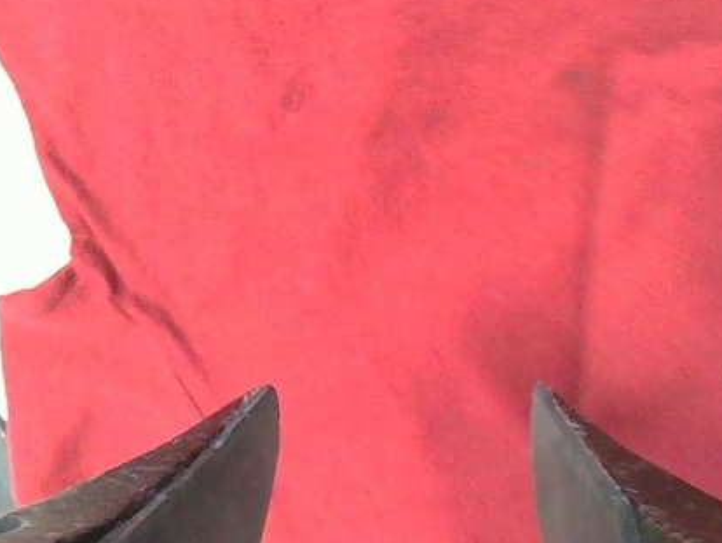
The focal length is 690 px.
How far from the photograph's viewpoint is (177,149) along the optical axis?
22.1cm

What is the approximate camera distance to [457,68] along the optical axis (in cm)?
16.8

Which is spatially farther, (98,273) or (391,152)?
(98,273)

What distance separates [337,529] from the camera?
9.54 inches

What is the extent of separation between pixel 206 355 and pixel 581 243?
0.139 meters

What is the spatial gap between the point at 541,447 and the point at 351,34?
0.113m

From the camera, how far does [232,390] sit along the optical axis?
0.803 ft

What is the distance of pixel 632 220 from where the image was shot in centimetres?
15.8

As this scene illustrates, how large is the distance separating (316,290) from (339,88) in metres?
0.061

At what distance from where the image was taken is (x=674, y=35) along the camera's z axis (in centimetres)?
14.2

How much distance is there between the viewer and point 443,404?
0.203 m

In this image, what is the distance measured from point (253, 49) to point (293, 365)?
0.319 ft

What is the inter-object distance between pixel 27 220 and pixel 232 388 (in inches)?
4.02

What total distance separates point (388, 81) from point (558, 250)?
0.061 m

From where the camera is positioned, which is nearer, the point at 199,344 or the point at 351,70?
the point at 351,70

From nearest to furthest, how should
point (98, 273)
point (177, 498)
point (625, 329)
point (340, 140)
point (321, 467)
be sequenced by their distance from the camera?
point (177, 498), point (625, 329), point (340, 140), point (321, 467), point (98, 273)

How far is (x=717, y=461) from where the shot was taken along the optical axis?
166 millimetres

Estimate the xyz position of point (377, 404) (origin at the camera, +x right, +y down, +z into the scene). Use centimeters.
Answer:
(0.5, 4.2, 21.5)

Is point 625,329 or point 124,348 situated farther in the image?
point 124,348

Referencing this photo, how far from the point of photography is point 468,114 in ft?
0.559

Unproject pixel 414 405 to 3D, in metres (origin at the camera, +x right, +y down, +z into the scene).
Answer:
(0.016, 0.041, 0.209)

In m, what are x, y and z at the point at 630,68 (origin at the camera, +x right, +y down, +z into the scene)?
(0.059, -0.044, 0.148)

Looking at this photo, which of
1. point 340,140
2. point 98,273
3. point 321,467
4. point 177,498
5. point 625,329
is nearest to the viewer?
point 177,498
